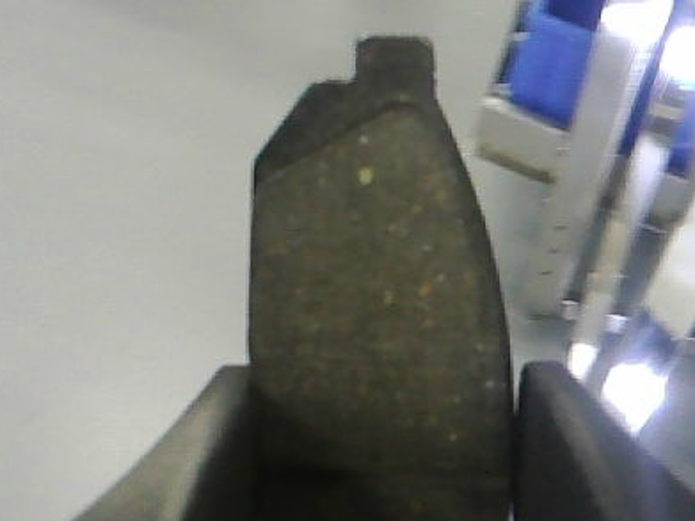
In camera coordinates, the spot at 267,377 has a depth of 117 millimeters.
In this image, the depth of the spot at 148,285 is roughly 1458 millimeters.
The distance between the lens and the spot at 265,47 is 1929 millimeters.
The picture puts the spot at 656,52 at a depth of 998 millimeters.
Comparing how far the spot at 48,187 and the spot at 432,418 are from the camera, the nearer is the spot at 432,418.
